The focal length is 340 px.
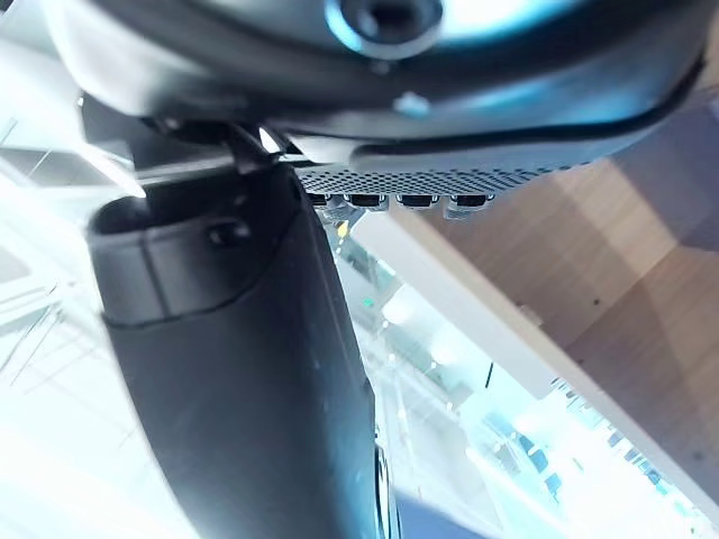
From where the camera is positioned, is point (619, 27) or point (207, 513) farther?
point (207, 513)

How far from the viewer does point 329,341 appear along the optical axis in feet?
0.224

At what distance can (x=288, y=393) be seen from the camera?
0.183 ft

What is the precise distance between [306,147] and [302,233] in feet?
0.052

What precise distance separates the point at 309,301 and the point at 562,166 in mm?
55

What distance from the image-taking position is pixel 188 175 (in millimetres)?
51

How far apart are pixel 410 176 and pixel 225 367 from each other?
56mm

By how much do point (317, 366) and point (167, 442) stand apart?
0.097 ft

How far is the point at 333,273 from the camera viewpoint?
0.075 meters

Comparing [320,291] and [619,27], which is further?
[320,291]

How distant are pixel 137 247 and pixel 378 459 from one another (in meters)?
0.089

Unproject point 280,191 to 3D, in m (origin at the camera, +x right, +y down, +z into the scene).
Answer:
(-0.014, -0.014, 0.054)

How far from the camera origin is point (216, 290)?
0.048 metres

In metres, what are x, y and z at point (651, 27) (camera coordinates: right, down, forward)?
(0.036, -0.031, 0.040)

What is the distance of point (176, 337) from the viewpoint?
5.4 cm

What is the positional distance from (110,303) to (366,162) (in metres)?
0.050

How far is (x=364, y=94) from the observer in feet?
0.165

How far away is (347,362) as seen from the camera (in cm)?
7.7

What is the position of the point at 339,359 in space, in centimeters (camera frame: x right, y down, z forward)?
(-0.6, 1.8, 7.3)

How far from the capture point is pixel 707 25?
4.3 cm
